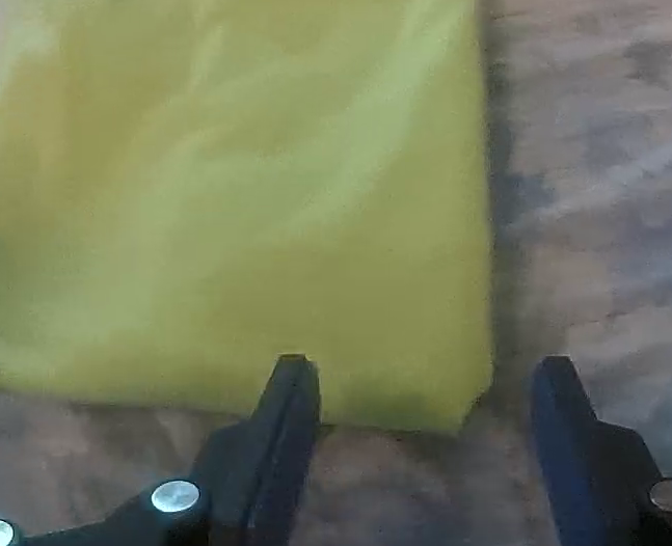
Give me the range from the camera to the surface at column 611, row 545.
[A] 10.9 centimetres [B] 6.9 centimetres
Answer: [B]
In this picture, how far from the camera is the surface at column 177, row 531?
[A] 3.5 centimetres [B] 7.6 centimetres
Answer: [B]
Give me the range from the camera to the surface at column 618, row 64.
[A] 28.8 centimetres [B] 18.1 centimetres
Answer: [B]
